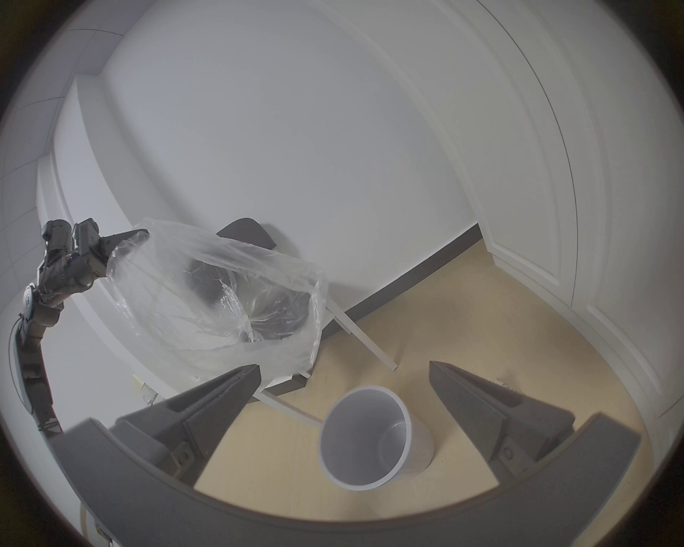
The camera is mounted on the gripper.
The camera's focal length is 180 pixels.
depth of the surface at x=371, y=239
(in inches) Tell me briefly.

Relative to the camera, the surface at x=371, y=239 sits at a depth of 32.2 in.

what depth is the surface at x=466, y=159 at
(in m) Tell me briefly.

Relative to the camera, the surface at x=466, y=159 sits at a depth of 0.401 m.

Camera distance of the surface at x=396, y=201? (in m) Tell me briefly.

Seen from the camera, the surface at x=396, y=201 lies at a depth of 0.738 m.

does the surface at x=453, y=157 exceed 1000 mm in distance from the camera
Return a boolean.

false

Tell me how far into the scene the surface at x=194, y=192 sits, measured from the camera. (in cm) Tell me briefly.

From where the picture was taken, the surface at x=194, y=192 is about 69.4 cm away.

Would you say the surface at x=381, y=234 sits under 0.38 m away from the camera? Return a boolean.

false

